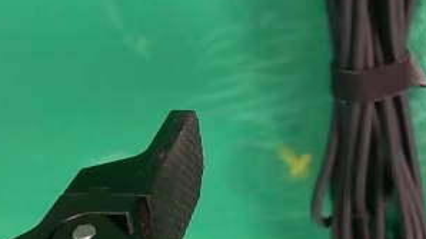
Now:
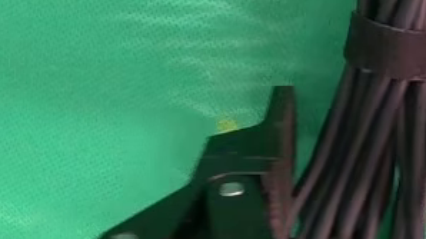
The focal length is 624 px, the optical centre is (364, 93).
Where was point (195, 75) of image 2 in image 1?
[252, 123]
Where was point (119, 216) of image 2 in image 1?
[232, 229]
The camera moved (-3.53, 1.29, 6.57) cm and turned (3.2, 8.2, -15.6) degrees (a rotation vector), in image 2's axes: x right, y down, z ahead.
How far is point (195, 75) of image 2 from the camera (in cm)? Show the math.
In image 1: (252, 123)
Lens distortion: small
With the camera's turn undone = (252, 123) rotated by (-3.2, -8.2, 15.6) degrees = (148, 114)
Shift in x = 148 - 195 = -47 px
Pixels from centre = 148 - 364 = -216 px
Depth = (focal length * move right - pixels from centre * move ahead) / shift = (624 * (-3.53) - (-216) * 6.57) / (-47) = (-2202.72 - (-1419.12)) / (-47) = -783.6 / (-47) = 16.7 cm
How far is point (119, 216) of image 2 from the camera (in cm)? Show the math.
In image 1: (232, 229)
Lens distortion: small
With the camera's turn undone = (232, 229) rotated by (-3.2, -8.2, 15.6) degrees = (95, 217)
Shift in x = 95 - 119 = -24 px
Pixels from centre = 95 - 364 = -269 px
Depth = (focal length * move right - pixels from centre * move ahead) / shift = (624 * (-3.53) - (-269) * 6.57) / (-24) = (-2202.72 - (-1767.33)) / (-24) = -435.39 / (-24) = 18.1 cm
